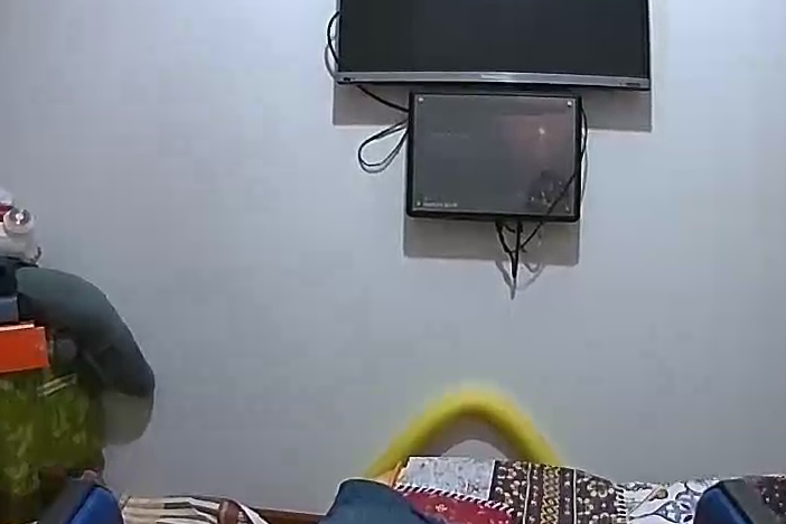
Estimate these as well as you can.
**Question:** To place the smaller screen at the yellow curved tube, would a person move it down or up in the picture?
**Answer:** down

**Question:** Does the smaller screen measure under 34 in across?
**Answer:** yes

